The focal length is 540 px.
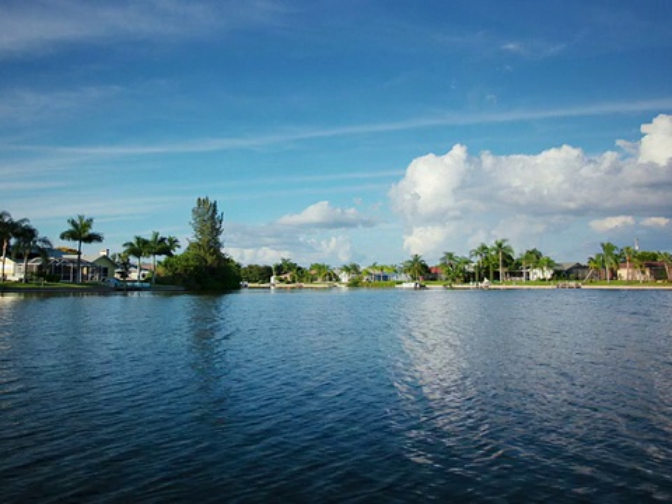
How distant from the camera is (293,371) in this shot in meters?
22.9

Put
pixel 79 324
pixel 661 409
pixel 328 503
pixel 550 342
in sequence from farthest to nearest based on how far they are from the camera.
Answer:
pixel 79 324 → pixel 550 342 → pixel 661 409 → pixel 328 503

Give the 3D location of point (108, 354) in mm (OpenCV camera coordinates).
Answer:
(-11235, 5095, 26235)

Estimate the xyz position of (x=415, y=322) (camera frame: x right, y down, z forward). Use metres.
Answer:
(6.91, 6.26, 48.56)

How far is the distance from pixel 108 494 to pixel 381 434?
6970mm

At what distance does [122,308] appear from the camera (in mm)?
60012

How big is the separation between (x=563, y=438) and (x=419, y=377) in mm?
8457

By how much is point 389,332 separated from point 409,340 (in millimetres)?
5363

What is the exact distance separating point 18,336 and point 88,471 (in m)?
24.7

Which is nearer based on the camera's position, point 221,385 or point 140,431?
point 140,431

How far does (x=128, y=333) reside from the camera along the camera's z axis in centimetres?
3520

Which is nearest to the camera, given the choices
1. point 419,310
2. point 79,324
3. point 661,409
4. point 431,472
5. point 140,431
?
point 431,472

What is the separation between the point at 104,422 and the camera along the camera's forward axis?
14619 millimetres

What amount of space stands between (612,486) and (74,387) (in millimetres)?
16599

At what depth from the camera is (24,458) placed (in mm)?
11530

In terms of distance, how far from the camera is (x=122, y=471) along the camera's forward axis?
11008mm

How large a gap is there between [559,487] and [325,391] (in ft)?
31.4

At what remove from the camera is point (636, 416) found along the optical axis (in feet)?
54.0

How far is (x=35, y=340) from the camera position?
1178 inches

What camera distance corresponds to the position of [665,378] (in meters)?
22.1

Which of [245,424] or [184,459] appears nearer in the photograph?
[184,459]

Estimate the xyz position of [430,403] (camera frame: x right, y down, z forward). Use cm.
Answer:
(301, 489, 1774)

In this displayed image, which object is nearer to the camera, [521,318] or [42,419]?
[42,419]
